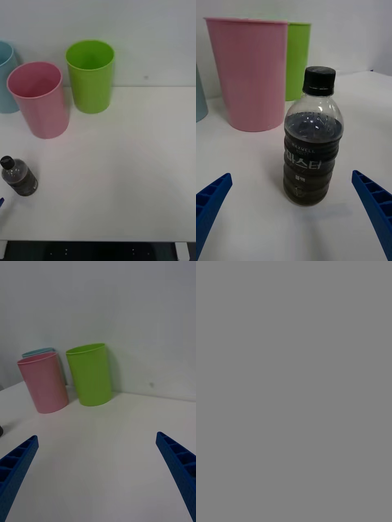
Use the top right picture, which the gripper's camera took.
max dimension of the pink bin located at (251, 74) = 23 centimeters
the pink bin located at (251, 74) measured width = 14 centimeters
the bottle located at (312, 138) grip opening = 6 centimeters
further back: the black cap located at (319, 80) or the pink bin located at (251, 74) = the pink bin
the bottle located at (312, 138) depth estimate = 16 centimeters
